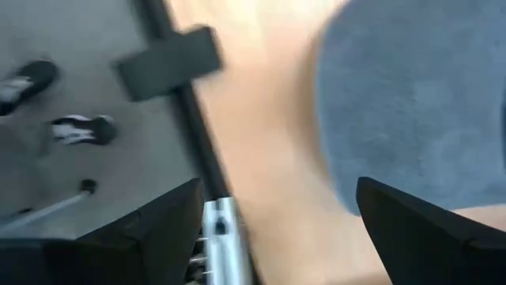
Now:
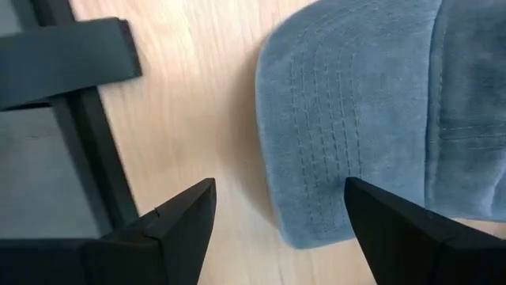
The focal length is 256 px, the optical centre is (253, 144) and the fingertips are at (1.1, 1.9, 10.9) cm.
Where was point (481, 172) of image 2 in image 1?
out of view
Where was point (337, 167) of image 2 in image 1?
[392, 143]
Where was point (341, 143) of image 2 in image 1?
[396, 121]
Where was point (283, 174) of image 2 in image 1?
[337, 149]
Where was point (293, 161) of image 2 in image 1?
[347, 138]
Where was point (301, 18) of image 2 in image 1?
out of view
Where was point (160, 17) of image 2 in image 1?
[236, 18]
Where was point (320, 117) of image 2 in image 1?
[376, 97]
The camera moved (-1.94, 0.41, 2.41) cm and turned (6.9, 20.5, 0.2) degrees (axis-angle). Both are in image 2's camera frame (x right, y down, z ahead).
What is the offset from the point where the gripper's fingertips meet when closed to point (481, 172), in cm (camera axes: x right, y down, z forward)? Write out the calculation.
Same point in image 1: out of view, so can't triangulate
Estimated depth: about 11.3 cm
Right of the camera: about 10.2 cm
Down from the camera: about 1.3 cm
Offset = (right, down, depth) - fingertips = (10.2, 1.3, 11.3) - (1.1, 1.9, 10.9) = (9.1, -0.6, 0.4) cm
Between the fingers? no
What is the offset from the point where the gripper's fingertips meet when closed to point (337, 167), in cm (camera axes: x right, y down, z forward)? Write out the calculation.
Same point in image 1: (392, 143)
Lens distortion: small
Corrected for the turn = (392, 143) rotated by (-6.9, -20.5, -0.2) degrees = (289, 172)
Disparity in x = 289 - 337 = -48 px
Pixels from centre = 289 - 253 = 36 px
Depth = (focal length * move right - pixels from centre * move ahead) / disparity = (256 * (-1.94) - 36 * 2.41) / (-48) = (-496.64 - 86.76) / (-48) = -583.4 / (-48) = 12.2 cm
Right of the camera = (x - centre x) * depth / focal length = (337 - 253) * 12.2 / 256 = 4.0 cm
Down from the camera = (y - centre y) * depth / focal length = (167 - 144) * 12.2 / 256 = 1.1 cm
Offset = (right, down, depth) - fingertips = (4.0, 1.1, 12.2) - (1.1, 1.9, 10.9) = (2.9, -0.8, 1.3) cm
Between the fingers? maybe
